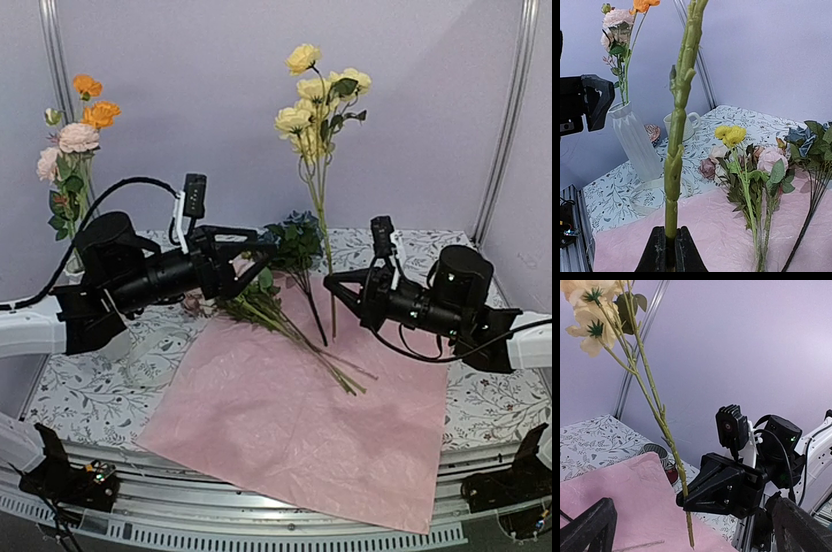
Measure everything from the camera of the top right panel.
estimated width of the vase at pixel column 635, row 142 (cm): 8
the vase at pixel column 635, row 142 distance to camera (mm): 504
